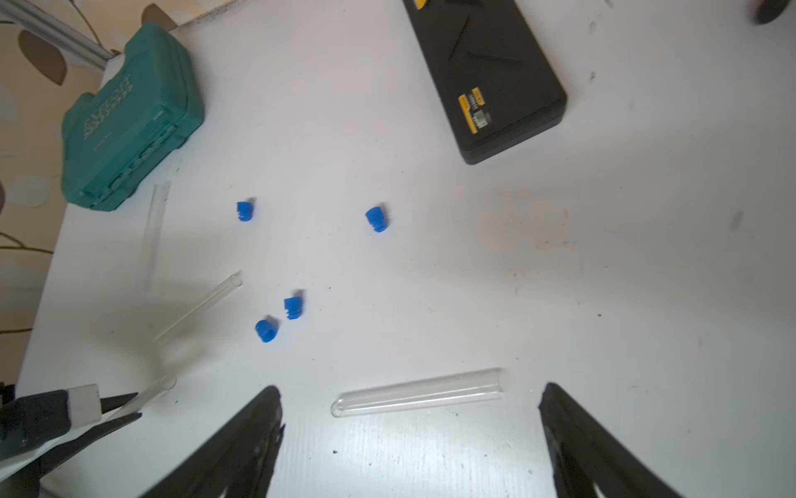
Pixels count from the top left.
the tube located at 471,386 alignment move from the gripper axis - right by 5.3 cm / down by 10.8 cm
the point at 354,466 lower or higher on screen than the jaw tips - lower
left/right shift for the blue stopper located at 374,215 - left by 3.1 cm
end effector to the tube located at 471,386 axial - 9.1 cm
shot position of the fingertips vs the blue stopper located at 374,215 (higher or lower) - lower
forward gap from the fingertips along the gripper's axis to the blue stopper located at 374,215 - 19.5 cm
